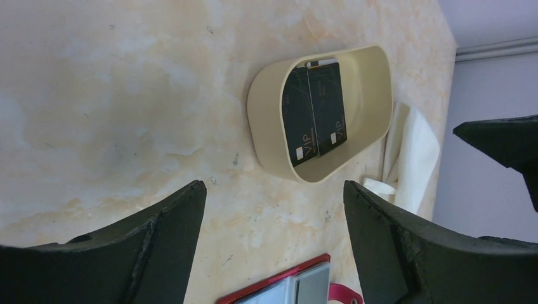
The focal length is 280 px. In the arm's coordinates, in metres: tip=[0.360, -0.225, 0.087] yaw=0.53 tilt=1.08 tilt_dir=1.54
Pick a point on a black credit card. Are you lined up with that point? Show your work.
Black credit card: at (323, 75)
Where the gripper would land if lowered vertically: (203, 176)
Offset right in the image ≈ 0.121 m
Offset up in the image ≈ 0.091 m
Image right, in the arm's axes = (cos(yaw), sin(yaw)) = (cos(0.53), sin(0.53)) = (0.863, 0.506)
Image up, in the arm's axes = (-sin(yaw), cos(yaw)) = (-0.506, 0.863)
Move = offset right · image right + offset up · image up = 0.121 · (0.863, 0.506) + 0.091 · (-0.506, 0.863) = (0.058, 0.140) m
Target = tip + move = (0.360, -0.225) + (0.058, 0.140) = (0.418, -0.085) m
Distance to move = √(0.058² + 0.140²) = 0.152 m
Lined up (within 0.02 m)? 0.152 ≥ 0.02, so no
